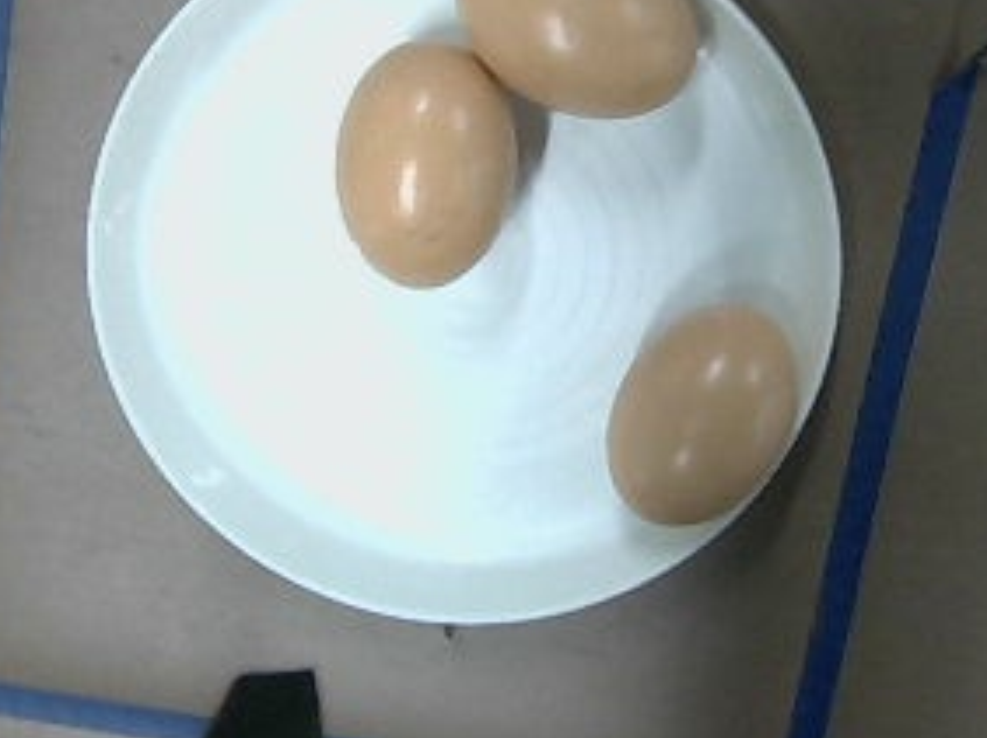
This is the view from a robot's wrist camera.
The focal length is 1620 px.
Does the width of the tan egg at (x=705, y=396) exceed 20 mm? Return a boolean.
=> true
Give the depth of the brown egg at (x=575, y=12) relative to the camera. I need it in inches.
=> I'd say 14.3 in.
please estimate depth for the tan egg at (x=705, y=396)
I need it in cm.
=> It's about 38.3 cm away.
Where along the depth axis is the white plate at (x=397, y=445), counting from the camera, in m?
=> The white plate at (x=397, y=445) sits about 0.419 m away.
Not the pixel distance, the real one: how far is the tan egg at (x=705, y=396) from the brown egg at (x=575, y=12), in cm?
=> Estimated: 9.6 cm.
